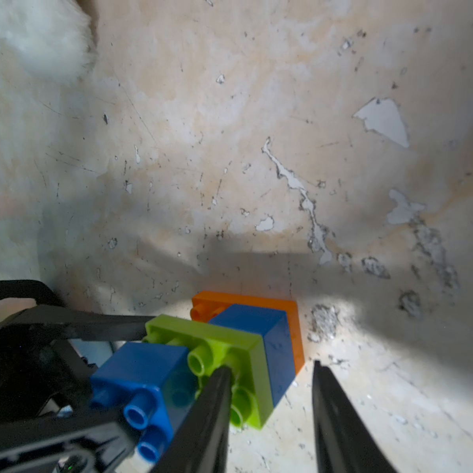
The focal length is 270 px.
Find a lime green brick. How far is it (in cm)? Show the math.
Pixel: (220, 345)
Edge pixels: (199, 380), (245, 332)
Span in the image = sqrt((245 - 199)^2 + (380 - 332)^2) = 66 px
Physical span ≈ 2.5 cm
Depth = focal length * physical span / span in the image = 270 * 2.5 / 66 = 10.2 cm
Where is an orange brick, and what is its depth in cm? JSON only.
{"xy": [209, 302], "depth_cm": 13.9}
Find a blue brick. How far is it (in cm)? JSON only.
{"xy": [146, 378], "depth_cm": 9.2}
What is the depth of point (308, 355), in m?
0.126
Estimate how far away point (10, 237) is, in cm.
33.6
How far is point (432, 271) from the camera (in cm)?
9.2
